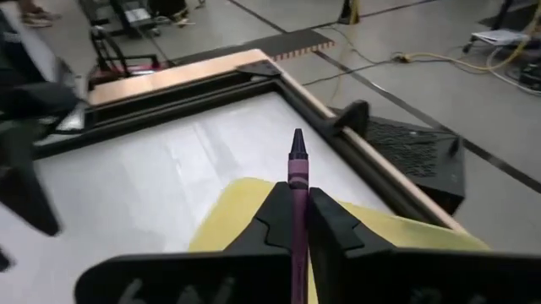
pre-approach TCP alignment for the purple crayon at x=297, y=181 ... 0.0 in left and 0.3 in up
